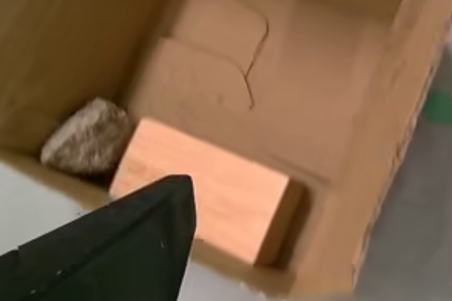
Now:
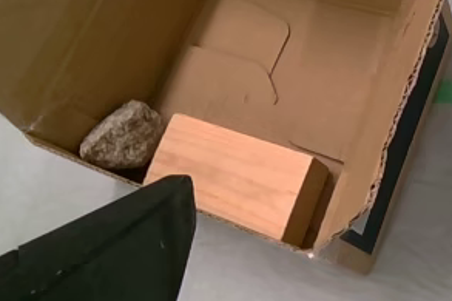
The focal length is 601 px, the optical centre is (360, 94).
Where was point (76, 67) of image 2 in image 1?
[35, 69]
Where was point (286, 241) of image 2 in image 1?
[258, 266]
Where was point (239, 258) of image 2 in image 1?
[210, 270]
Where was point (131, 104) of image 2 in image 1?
[96, 103]
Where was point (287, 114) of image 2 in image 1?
[263, 121]
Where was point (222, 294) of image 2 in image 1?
out of view
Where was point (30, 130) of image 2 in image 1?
out of view
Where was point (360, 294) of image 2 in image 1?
out of view
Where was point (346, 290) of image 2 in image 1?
out of view
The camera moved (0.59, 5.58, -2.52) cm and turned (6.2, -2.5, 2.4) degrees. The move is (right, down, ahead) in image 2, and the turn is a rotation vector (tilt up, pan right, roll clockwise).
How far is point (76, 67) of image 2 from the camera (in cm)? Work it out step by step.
Same point in image 1: (35, 69)
Lens distortion: small
Without the rotation = (35, 69) rotated by (-6.2, 2.5, -2.4) degrees = (68, 147)
Disparity in y = 147 - 67 = 80 px
Pixels from centre = 147 - 94 = 53 px
Depth = (focal length × move down - pixels from centre × move ahead) / disparity = (601 × 5.58 - 53 × (-2.52)) / 80 = (3353.58 - (-133.56)) / 80 = 3487.14 / 80 = 43.6 cm
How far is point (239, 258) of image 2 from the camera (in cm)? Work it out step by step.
Same point in image 1: (210, 270)
Lens distortion: small
Without the rotation = (210, 270) rotated by (-6.2, 2.5, -2.4) degrees = (241, 347)
Disparity in y = 347 - 258 = 89 px
Pixels from centre = 347 - 94 = 253 px
Depth = (focal length × move down - pixels from centre × move ahead) / disparity = (601 × 5.58 - 253 × (-2.52)) / 89 = (3353.58 - (-637.56)) / 89 = 3991.14 / 89 = 44.8 cm
